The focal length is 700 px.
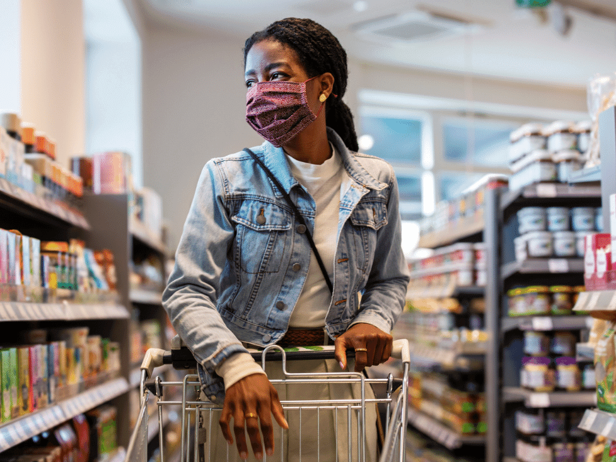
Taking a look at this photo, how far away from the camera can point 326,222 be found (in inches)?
66.7

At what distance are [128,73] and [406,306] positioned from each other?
12.8ft

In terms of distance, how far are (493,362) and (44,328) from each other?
7.85ft

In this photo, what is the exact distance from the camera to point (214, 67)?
852 cm

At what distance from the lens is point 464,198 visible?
4639mm

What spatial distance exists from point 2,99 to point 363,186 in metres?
2.52

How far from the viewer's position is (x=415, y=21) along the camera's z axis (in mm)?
7980

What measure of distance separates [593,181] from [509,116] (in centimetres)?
725

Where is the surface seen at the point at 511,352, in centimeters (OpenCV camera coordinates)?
(113, 68, 392)

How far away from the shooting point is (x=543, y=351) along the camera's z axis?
3.77 metres

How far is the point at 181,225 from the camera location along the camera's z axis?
8133mm

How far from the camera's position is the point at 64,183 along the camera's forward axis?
11.0ft

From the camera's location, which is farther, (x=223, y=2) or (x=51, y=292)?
(x=223, y=2)

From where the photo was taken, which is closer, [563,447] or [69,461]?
[69,461]

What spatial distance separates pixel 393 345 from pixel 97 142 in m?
6.18

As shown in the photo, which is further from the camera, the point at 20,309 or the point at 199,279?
the point at 20,309

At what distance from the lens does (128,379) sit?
13.0 ft

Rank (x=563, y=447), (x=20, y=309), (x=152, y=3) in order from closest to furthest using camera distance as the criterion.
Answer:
(x=20, y=309) < (x=563, y=447) < (x=152, y=3)

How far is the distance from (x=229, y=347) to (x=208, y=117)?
7289 millimetres

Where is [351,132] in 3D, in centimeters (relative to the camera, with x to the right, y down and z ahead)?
(12, -26, 191)

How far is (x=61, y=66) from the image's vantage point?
171 inches

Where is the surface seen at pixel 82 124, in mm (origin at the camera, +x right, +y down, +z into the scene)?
(-1591, -753, 4956)

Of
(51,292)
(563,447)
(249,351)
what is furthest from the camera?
(563,447)
